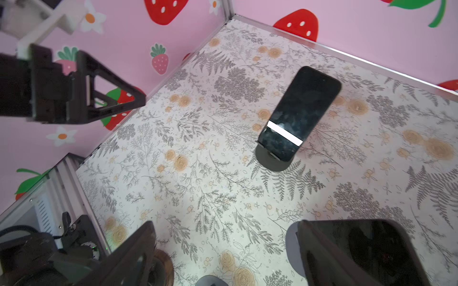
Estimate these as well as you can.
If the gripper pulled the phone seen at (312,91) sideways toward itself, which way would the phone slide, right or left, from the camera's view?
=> left
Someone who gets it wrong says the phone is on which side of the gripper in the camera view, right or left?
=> left
